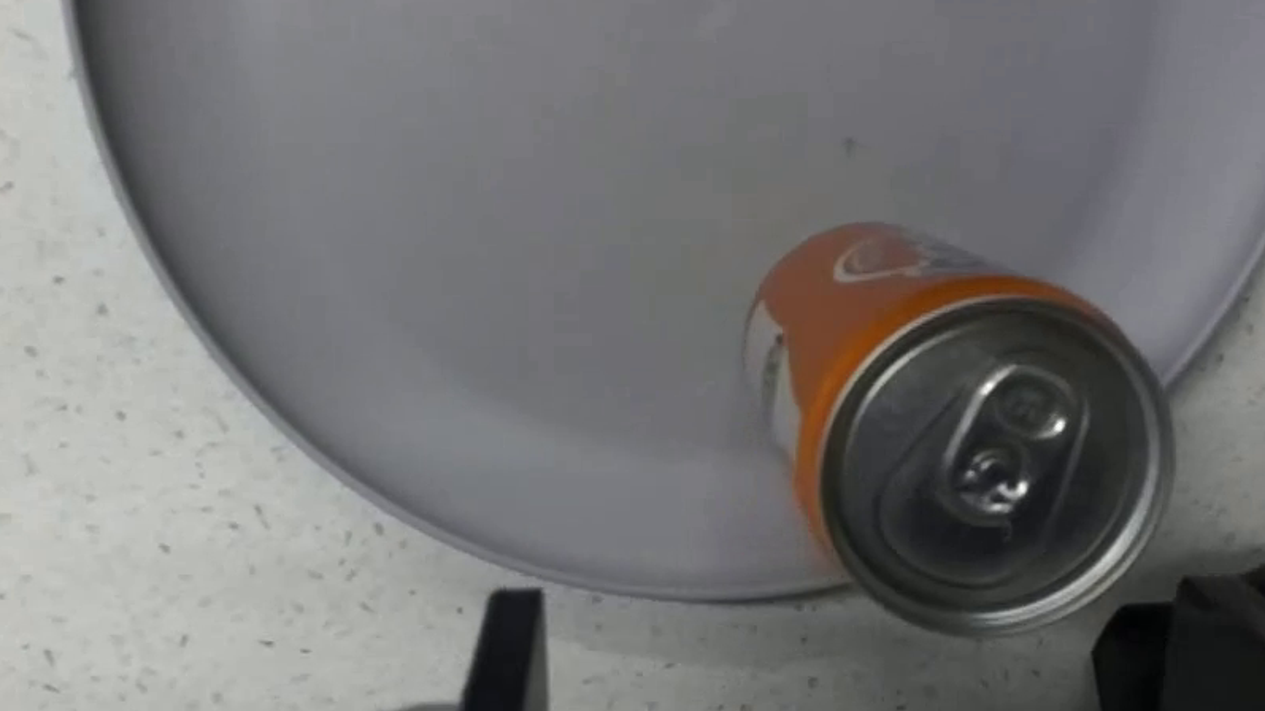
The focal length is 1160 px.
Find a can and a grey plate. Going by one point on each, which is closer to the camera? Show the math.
Can: at (957, 389), depth ~ 17.2 cm
Grey plate: at (478, 151), depth ~ 26.1 cm
Comparison: 17.2 < 26.1
Answer: can
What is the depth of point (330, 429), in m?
0.273
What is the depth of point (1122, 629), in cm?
29.2
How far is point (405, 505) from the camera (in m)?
0.278
